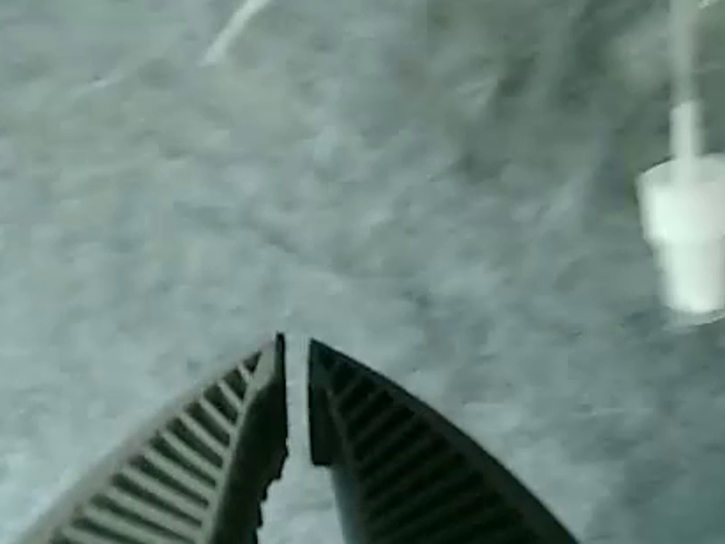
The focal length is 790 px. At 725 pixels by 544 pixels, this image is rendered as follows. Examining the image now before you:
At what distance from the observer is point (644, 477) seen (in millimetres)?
230

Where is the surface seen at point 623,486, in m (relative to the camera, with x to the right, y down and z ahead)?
(0.076, 0.062, 0.232)

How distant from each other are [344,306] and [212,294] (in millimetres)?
45

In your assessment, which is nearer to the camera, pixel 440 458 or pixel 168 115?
pixel 440 458

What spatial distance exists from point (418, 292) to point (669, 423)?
0.265 feet

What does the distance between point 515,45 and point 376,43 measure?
0.137 feet

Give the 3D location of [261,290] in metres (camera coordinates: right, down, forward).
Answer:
(-0.032, 0.006, 0.257)

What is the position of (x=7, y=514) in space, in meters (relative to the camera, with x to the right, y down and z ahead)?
(-0.127, 0.087, 0.288)

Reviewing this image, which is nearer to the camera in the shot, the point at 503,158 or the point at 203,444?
the point at 203,444

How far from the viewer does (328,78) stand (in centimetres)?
24.6

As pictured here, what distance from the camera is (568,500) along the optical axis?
236mm

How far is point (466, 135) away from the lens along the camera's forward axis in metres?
0.236

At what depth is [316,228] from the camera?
0.821 feet

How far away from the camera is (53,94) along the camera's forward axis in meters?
0.271

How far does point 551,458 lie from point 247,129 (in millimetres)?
138

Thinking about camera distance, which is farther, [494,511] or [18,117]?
[18,117]

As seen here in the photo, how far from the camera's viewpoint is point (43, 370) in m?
0.279

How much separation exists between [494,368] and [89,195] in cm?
14.7

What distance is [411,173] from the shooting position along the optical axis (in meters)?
0.241

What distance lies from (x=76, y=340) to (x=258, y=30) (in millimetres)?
121

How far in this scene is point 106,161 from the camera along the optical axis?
0.268m
